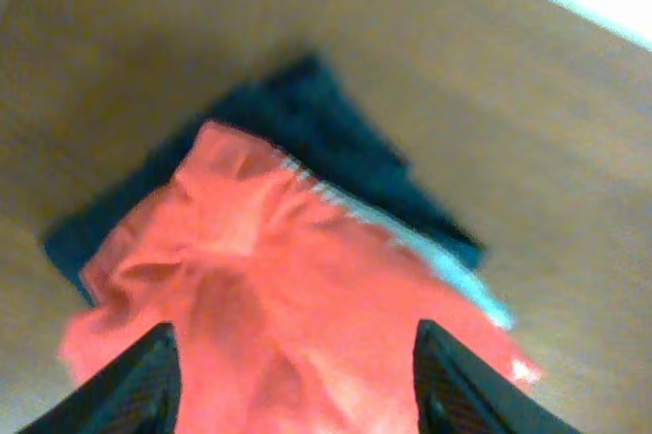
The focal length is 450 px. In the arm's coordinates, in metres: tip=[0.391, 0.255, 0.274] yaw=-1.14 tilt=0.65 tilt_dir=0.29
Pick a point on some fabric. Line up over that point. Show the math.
Fabric: pixel (290, 293)
Going straight down, the gripper lands at: (267, 297)
Error right in the picture: about 0.013 m
Error up in the picture: about 0.003 m
Picture right, in the arm's axes = (cos(yaw), sin(yaw)) = (cos(-1.14), sin(-1.14)) = (0.418, -0.909)
Picture up, in the arm's axes = (-sin(yaw), cos(yaw)) = (0.909, 0.418)
Move = error right * picture right + error up * picture up = 0.013 * (0.418, -0.909) + 0.003 * (0.909, 0.418) = (0.008, -0.011) m
Goal = tip + move = (0.391, 0.255) + (0.008, -0.011) = (0.399, 0.244) m
Length of the move = sqrt(0.008^2 + (-0.011)^2) = 0.014 m
Lined up before the move (within 0.02 m)? 0.014 < 0.02, so yes
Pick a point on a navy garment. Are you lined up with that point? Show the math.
Navy garment: pixel (290, 108)
Going straight down, the gripper lands at: (267, 297)
Error right in the picture: about 0.020 m
Error up in the picture: about 0.145 m
Picture right, in the arm's axes = (cos(yaw), sin(yaw)) = (cos(-1.14), sin(-1.14)) = (0.418, -0.909)
Picture up, in the arm's axes = (-sin(yaw), cos(yaw)) = (0.909, 0.418)
Move = error right * picture right + error up * picture up = 0.020 * (0.418, -0.909) + 0.145 * (0.909, 0.418) = (0.140, 0.042) m
Goal = tip + move = (0.391, 0.255) + (0.140, 0.042) = (0.531, 0.297) m
Length of the move = sqrt(0.140^2 + 0.042^2) = 0.146 m
Lined up (within 0.02 m)? 0.146 >= 0.02, so no
